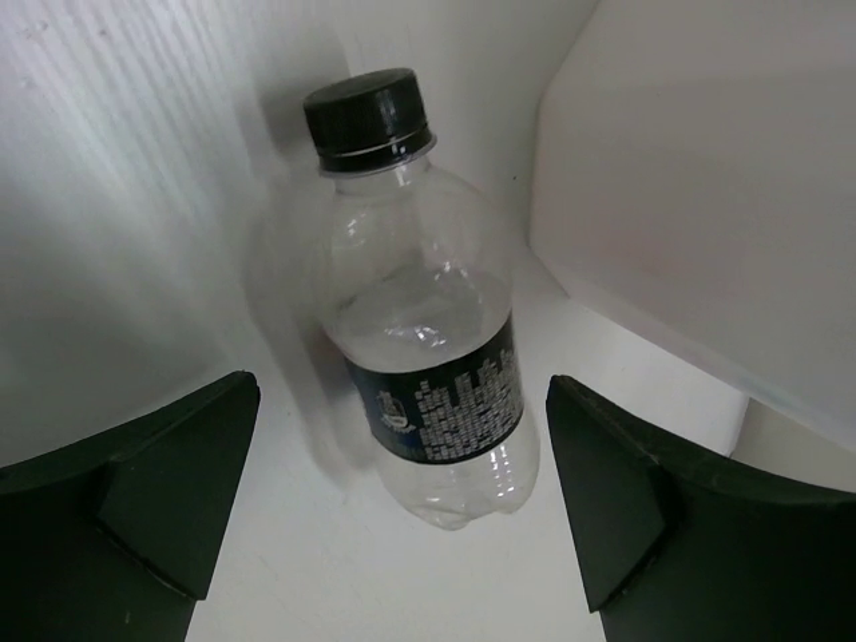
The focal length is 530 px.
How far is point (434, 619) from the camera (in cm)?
32.6
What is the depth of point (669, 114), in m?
0.175
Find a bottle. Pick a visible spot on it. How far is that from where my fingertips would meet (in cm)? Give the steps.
Where the fingertips would meet: at (399, 385), depth ≈ 14.9 cm
Bottle: at (411, 286), depth ≈ 14.1 cm
Ahead = object depth - fingertip depth = 14.1 - 14.9 = -0.8 cm
Right of the fingertips ≈ 0.4 cm
Down from the fingertips ≈ -2.7 cm
Straight-line distance = √(ahead² + right² + down²) = √((-0.8)² + 0.4² + (-2.7)²) = 2.8 cm
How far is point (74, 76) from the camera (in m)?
0.111
